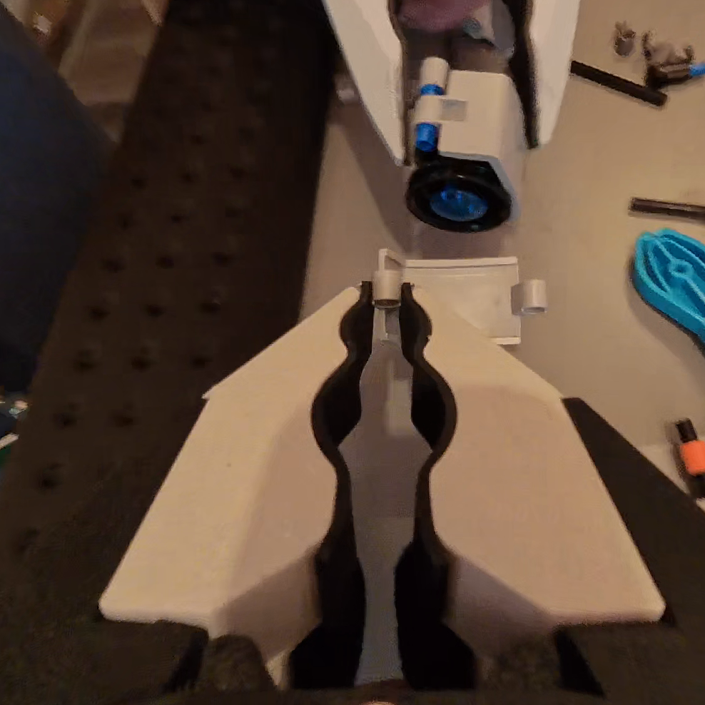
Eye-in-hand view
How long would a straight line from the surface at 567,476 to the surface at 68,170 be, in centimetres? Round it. Best guess: 27 centimetres.
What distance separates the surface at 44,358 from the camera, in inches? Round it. I'd say 9 inches.
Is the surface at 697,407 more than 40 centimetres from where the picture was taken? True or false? false
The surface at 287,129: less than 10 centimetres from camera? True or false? false
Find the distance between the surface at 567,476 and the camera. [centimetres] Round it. Looks like 8 centimetres.
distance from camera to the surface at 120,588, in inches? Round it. Depth: 3 inches.
